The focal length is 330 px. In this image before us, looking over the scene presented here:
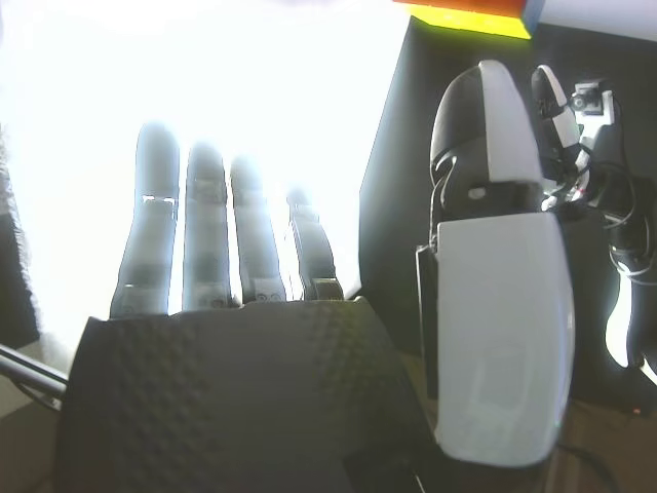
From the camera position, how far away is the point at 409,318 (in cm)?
105.4

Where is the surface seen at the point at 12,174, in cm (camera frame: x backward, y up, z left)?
(-26.8, 7.9, 27.6)

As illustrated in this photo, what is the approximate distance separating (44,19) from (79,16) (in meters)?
0.027

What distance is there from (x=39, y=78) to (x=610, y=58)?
0.930 metres

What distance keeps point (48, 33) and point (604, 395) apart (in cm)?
144.9

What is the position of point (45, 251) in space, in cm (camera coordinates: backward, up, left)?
(-31.1, 1.4, 28.2)

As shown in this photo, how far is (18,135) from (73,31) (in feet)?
0.329

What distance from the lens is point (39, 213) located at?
0.295m

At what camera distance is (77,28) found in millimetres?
264

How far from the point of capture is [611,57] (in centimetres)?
62.1

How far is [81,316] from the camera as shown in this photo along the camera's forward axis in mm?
368

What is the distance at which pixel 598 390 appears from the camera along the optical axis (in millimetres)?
983

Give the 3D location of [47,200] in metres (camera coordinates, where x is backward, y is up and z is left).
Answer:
(-0.296, 0.061, 0.267)

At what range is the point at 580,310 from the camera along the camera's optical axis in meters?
0.908

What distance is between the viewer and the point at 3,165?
0.261 meters

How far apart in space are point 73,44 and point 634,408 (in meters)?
1.505

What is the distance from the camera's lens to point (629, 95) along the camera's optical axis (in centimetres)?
63.5
